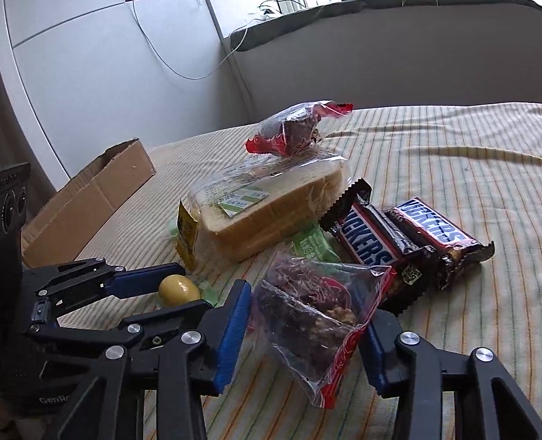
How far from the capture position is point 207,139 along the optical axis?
42.0cm

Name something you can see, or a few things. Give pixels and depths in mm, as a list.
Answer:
- cardboard box (90,198): 297 mm

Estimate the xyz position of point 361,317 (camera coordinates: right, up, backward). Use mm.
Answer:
(31, -34, -83)

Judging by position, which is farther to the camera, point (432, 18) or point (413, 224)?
point (432, 18)

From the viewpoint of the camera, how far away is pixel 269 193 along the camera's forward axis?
0.17 meters

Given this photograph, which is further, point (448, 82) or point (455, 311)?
point (448, 82)

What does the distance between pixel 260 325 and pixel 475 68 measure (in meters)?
0.77

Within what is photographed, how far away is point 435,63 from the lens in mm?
494

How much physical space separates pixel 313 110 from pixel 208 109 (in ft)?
2.11

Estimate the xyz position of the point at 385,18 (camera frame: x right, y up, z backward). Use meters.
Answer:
(0.277, 0.521, -0.478)

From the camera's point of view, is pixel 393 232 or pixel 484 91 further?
pixel 484 91

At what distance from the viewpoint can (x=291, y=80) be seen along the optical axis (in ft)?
2.38

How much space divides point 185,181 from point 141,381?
28.1 cm

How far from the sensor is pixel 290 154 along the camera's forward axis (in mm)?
169

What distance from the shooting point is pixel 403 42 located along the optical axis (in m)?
0.50

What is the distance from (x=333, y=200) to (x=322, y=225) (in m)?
0.02

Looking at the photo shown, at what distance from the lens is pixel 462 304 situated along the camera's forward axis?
3.82 inches

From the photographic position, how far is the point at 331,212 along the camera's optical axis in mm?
163
